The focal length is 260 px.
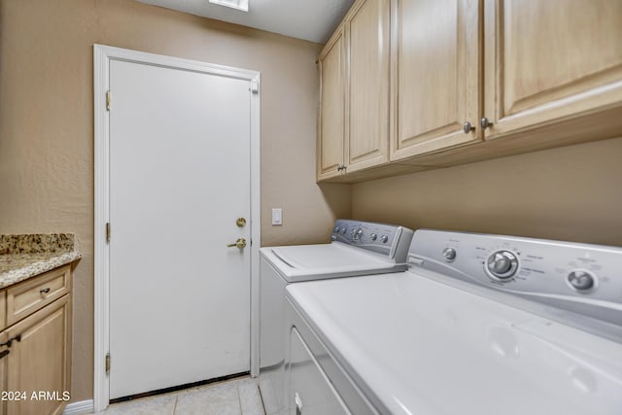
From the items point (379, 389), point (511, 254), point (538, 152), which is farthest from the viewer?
point (538, 152)

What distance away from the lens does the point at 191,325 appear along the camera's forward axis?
1786 mm

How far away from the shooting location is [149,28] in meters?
1.70

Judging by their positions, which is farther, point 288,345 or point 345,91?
point 345,91

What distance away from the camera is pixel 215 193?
1.84m

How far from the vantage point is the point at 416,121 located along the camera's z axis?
3.44 feet

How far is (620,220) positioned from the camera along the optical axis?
762 mm

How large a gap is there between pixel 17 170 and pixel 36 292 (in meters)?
0.75

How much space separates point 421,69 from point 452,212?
0.67 metres

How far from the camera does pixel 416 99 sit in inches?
41.3

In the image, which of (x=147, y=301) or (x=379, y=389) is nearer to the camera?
(x=379, y=389)

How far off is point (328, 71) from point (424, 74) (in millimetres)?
1039

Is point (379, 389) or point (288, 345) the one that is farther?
point (288, 345)

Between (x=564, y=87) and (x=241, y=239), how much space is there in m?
1.76

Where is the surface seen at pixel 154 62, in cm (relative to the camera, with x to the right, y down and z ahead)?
(-101, -93, 169)

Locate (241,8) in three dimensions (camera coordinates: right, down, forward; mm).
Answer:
(-450, -1290, 1703)

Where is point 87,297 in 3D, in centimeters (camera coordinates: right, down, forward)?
(-135, 55, 159)

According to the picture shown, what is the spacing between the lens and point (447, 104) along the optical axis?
0.91 metres

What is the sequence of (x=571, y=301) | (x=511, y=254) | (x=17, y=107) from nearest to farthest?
(x=571, y=301)
(x=511, y=254)
(x=17, y=107)

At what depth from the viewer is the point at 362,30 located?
4.61ft

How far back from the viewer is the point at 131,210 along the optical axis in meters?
1.67

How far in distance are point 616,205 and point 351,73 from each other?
1.28 m

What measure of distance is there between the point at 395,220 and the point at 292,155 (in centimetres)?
91
